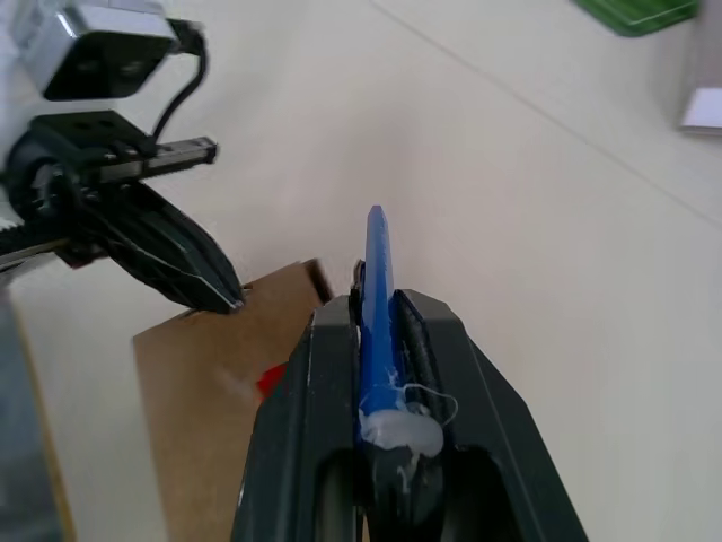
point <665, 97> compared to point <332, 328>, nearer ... point <332, 328>
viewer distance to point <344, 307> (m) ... 0.084
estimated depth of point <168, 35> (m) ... 0.164
